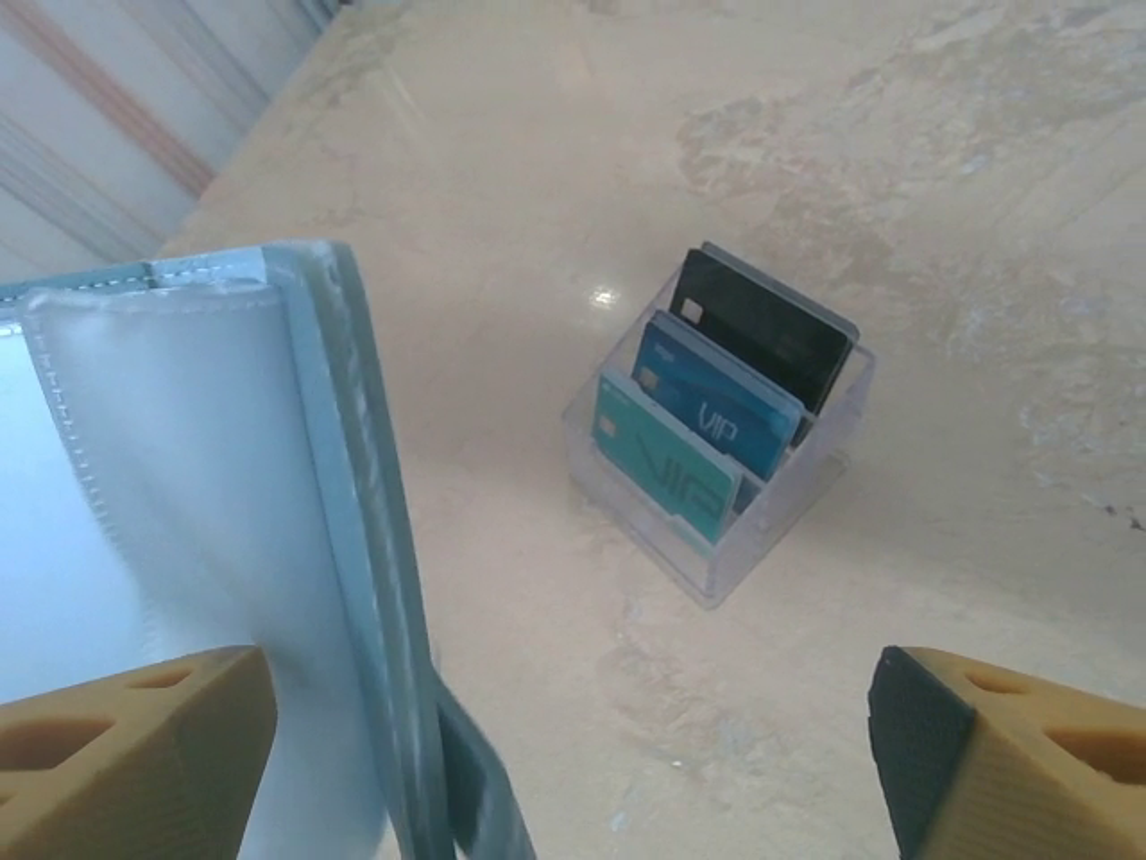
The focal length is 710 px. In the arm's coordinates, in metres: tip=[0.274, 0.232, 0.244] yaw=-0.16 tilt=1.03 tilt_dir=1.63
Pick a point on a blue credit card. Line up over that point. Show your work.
Blue credit card: at (729, 404)
Where the gripper would land: (775, 782)
Offset right in the image: about 0.006 m, after correcting for the viewing angle (in raw pixels, the point is left of the landing spot)
Offset up in the image: about 0.143 m
Image right, in the arm's axes = (cos(yaw), sin(yaw)) = (cos(-0.16), sin(-0.16)) = (0.987, -0.159)
Image up, in the arm's axes = (-sin(yaw), cos(yaw)) = (0.159, 0.987)
Move = offset right * image right + offset up * image up = 0.006 * (0.987, -0.159) + 0.143 * (0.159, 0.987) = (0.029, 0.140) m
Goal = tip + move = (0.274, 0.232) + (0.029, 0.140) = (0.303, 0.372) m
Distance to move = sqrt(0.029^2 + 0.140^2) = 0.143 m
Lined up to begin with (within 0.02 m)? 0.143 >= 0.02, so no
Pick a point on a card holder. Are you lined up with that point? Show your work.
Card holder: at (192, 402)
Where the gripper would land: (775, 782)
Offset right in the image: about -0.040 m
Offset up in the image: about 0.031 m
Image right, in the arm's axes = (cos(yaw), sin(yaw)) = (cos(-0.16), sin(-0.16)) = (0.987, -0.159)
Image up, in the arm's axes = (-sin(yaw), cos(yaw)) = (0.159, 0.987)
Move = offset right * image right + offset up * image up = -0.040 * (0.987, -0.159) + 0.031 * (0.159, 0.987) = (-0.035, 0.037) m
Goal = tip + move = (0.274, 0.232) + (-0.035, 0.037) = (0.239, 0.269) m
Distance to move = sqrt((-0.035)^2 + 0.037^2) = 0.051 m
Lined up (within 0.02 m)? 0.051 >= 0.02, so no
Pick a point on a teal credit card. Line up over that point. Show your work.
Teal credit card: at (683, 473)
Where the gripper would land: (775, 782)
Offset right in the image: about -0.020 m
Offset up in the image: about 0.121 m
Image right, in the arm's axes = (cos(yaw), sin(yaw)) = (cos(-0.16), sin(-0.16)) = (0.987, -0.159)
Image up, in the arm's axes = (-sin(yaw), cos(yaw)) = (0.159, 0.987)
Move = offset right * image right + offset up * image up = -0.020 * (0.987, -0.159) + 0.121 * (0.159, 0.987) = (-0.001, 0.123) m
Goal = tip + move = (0.274, 0.232) + (-0.001, 0.123) = (0.273, 0.355) m
Distance to move = sqrt((-0.001)^2 + 0.123^2) = 0.123 m
Lined up to begin with (within 0.02 m)? 0.123 >= 0.02, so no
